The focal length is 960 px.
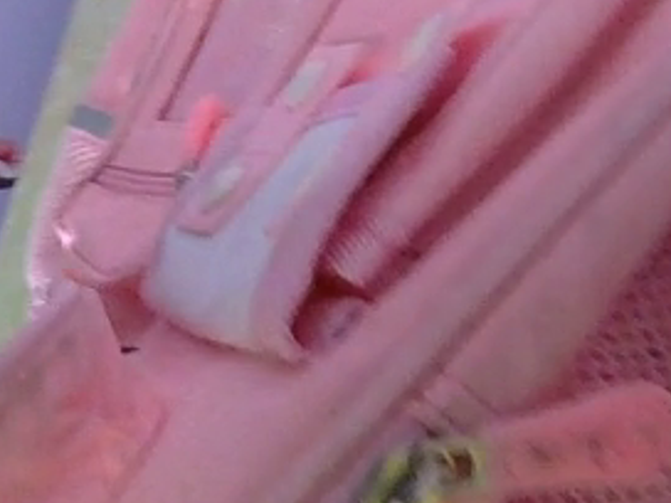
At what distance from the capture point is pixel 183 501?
0.463 feet

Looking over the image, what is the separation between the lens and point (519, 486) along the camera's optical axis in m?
0.129

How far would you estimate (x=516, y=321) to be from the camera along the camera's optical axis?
13.5 centimetres

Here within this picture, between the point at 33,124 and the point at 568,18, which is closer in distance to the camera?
the point at 568,18

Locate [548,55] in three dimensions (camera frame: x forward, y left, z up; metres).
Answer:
(0.156, -0.035, 0.032)

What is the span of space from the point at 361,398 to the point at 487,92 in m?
0.056

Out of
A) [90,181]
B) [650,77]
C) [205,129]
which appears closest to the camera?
[650,77]

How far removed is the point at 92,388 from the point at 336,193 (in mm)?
52

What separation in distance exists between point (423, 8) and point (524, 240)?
0.100 m

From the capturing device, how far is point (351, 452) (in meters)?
0.130

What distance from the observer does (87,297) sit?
16.5 centimetres

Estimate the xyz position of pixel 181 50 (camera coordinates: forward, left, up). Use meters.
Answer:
(0.351, 0.055, 0.071)

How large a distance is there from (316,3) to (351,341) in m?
0.155

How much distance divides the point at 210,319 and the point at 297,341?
1.14 inches

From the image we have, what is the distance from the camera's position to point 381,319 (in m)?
0.141

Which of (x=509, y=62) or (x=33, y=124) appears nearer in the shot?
(x=509, y=62)

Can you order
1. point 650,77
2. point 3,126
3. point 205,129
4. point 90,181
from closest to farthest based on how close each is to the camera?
point 650,77 → point 205,129 → point 90,181 → point 3,126

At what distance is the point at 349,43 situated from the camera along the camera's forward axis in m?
0.238

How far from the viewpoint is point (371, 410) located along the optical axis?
13.2cm

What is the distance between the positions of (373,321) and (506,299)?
0.020 metres

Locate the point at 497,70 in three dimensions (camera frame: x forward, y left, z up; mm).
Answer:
(158, -27, 29)

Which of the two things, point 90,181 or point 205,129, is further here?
point 90,181

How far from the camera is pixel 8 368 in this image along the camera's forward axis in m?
0.153
